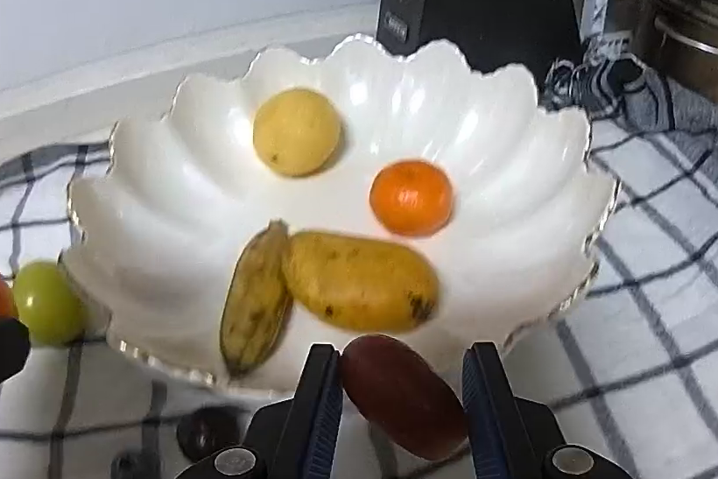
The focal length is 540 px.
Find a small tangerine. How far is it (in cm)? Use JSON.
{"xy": [411, 196], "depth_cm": 29.3}
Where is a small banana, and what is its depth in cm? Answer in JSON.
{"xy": [258, 299], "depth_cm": 24.6}
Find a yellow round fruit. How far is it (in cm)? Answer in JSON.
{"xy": [298, 130], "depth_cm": 32.5}
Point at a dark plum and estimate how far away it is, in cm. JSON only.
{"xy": [206, 433], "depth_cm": 20.6}
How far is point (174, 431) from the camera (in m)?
0.226
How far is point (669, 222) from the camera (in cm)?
32.4
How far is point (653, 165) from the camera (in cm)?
36.6
